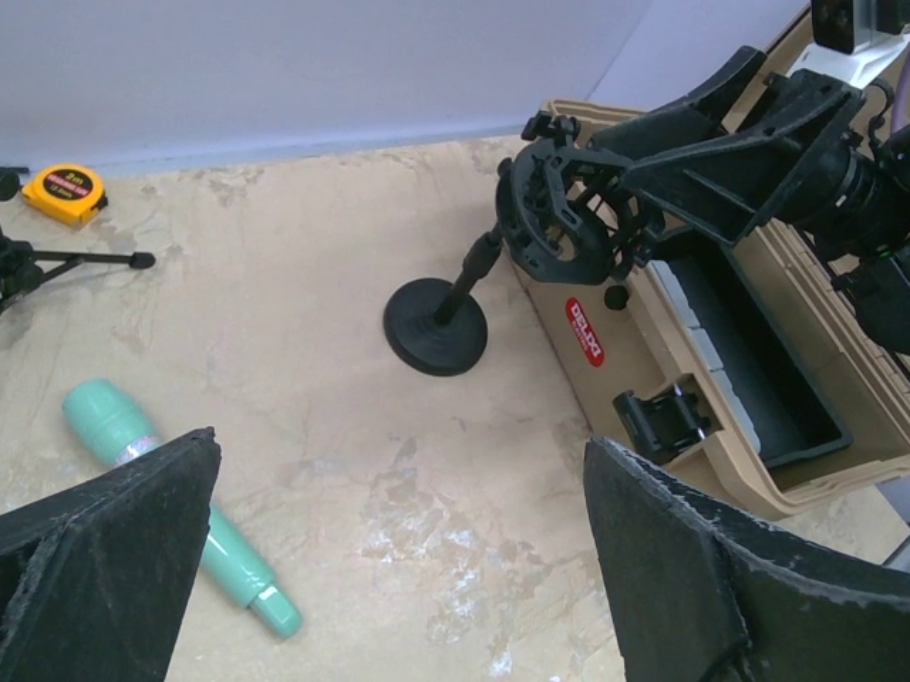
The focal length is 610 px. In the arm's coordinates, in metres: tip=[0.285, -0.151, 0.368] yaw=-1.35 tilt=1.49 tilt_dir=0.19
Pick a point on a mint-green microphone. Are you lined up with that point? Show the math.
Mint-green microphone: at (113, 426)
Going straight down, the gripper lands at: (259, 675)
Offset right in the picture ≈ -0.131 m
Offset up in the picture ≈ 0.146 m
Picture right, in the arm's axes = (cos(yaw), sin(yaw)) = (cos(-1.35), sin(-1.35)) = (0.219, -0.976)
Picture up, in the arm's axes = (-sin(yaw), cos(yaw)) = (0.976, 0.219)
Move = offset right · picture right + offset up · picture up = -0.131 · (0.219, -0.976) + 0.146 · (0.976, 0.219) = (0.114, 0.160) m
Goal = tip + move = (0.285, -0.151) + (0.114, 0.160) = (0.399, 0.009) m
Distance to move = √(0.114² + 0.160²) = 0.196 m
Lined up (within 0.02 m)? 0.196 ≥ 0.02, so no
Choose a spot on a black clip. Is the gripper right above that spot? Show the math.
Black clip: at (666, 425)
Going straight down, the gripper lands at: (259, 675)
Offset right in the picture ≈ 0.265 m
Offset up in the picture ≈ 0.162 m
Picture right, in the arm's axes = (cos(yaw), sin(yaw)) = (cos(-1.35), sin(-1.35)) = (0.219, -0.976)
Picture up, in the arm's axes = (-sin(yaw), cos(yaw)) = (0.976, 0.219)
Move = offset right · picture right + offset up · picture up = 0.265 · (0.219, -0.976) + 0.162 · (0.976, 0.219) = (0.216, -0.223) m
Goal = tip + move = (0.285, -0.151) + (0.216, -0.223) = (0.501, -0.374) m
Distance to move = √(0.216² + (-0.223)²) = 0.310 m
Lined up (within 0.02 m)? 0.310 ≥ 0.02, so no
